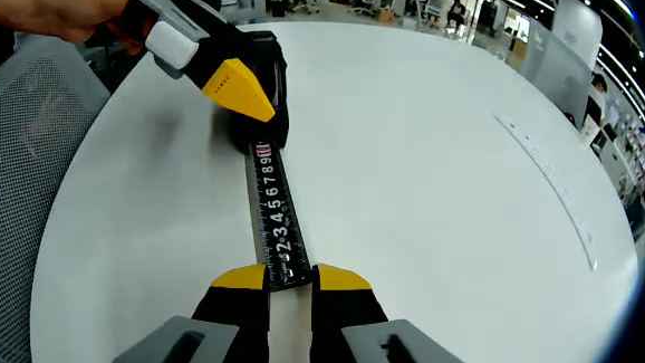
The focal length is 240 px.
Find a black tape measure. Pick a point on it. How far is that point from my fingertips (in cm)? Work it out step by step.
Where the fingertips would meet: at (299, 257), depth ≈ 12.5 cm
Black tape measure: at (280, 240), depth ≈ 12.0 cm
Forward = object depth − fingertip depth = 12.0 − 12.5 = -0.5 cm
Right of the fingertips ≈ -1.0 cm
Down from the fingertips ≈ -1.3 cm
Distance = √(forward² + right² + down²) = √((-0.5)² + (-1.0)² + (-1.3)²) = 1.7 cm
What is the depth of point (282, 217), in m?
0.14
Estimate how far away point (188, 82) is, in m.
0.30
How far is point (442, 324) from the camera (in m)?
0.09
